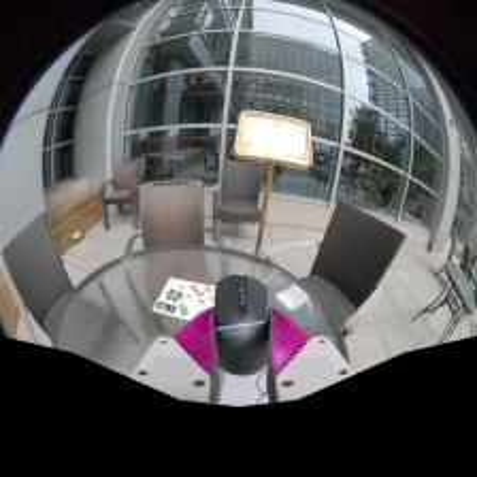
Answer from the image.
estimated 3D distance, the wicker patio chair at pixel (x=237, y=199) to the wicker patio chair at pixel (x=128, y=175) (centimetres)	178.3
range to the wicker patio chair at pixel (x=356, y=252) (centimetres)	95.9
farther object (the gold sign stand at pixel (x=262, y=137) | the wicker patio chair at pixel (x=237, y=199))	wicker patio chair
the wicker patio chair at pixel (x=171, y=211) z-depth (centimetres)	131.9
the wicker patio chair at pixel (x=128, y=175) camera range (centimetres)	245.6
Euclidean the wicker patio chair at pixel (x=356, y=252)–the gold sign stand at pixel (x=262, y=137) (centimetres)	86.3
